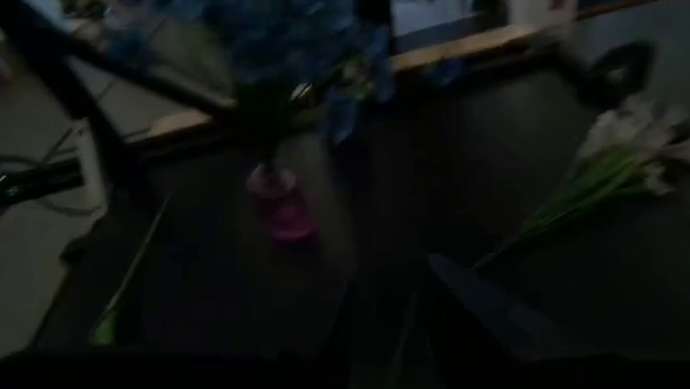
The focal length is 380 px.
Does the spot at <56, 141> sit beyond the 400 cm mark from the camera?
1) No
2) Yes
1

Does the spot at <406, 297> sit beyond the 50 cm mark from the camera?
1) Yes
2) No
2

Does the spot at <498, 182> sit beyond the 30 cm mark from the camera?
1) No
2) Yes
2

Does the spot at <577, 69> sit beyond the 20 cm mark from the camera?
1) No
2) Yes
2

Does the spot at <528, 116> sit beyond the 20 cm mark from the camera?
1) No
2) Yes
2

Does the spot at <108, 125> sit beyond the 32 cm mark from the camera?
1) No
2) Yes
2

